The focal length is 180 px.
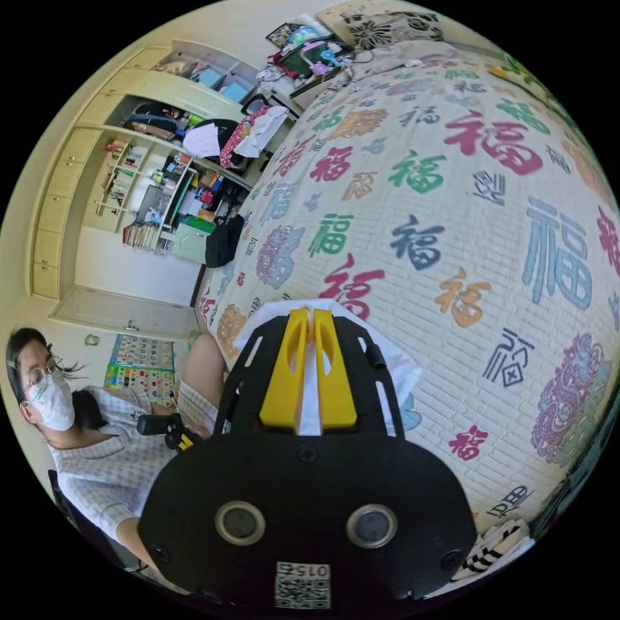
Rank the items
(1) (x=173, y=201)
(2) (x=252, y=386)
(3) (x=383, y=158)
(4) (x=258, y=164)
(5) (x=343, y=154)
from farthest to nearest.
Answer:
(4) (x=258, y=164)
(1) (x=173, y=201)
(5) (x=343, y=154)
(3) (x=383, y=158)
(2) (x=252, y=386)

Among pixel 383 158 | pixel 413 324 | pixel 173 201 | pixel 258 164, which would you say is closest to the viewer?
pixel 413 324

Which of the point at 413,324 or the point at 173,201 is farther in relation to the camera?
the point at 173,201

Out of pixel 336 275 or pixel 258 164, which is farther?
pixel 258 164

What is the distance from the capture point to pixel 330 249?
0.29m

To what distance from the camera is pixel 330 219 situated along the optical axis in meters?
0.30

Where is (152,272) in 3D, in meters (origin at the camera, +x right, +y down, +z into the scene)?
(-1.971, -0.523, 1.702)

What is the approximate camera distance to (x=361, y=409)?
6.1 centimetres

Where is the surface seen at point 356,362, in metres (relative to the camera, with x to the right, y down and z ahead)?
(0.021, 0.022, 0.080)

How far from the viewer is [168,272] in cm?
185.2

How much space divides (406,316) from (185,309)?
282.3cm

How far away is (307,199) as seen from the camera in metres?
0.36

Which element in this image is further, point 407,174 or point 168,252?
point 168,252

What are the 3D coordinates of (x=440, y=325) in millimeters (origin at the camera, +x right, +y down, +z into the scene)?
(142, 12, 168)

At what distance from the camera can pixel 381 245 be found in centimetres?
22.9

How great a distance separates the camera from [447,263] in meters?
0.17

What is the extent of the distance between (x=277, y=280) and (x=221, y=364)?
386 millimetres

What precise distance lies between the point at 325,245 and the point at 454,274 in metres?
0.21

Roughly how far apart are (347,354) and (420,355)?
0.473 ft

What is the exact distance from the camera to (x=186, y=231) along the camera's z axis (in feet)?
4.89

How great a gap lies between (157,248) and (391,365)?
2.38 metres

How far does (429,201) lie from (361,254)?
4.89 inches

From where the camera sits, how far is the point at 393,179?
0.22 metres
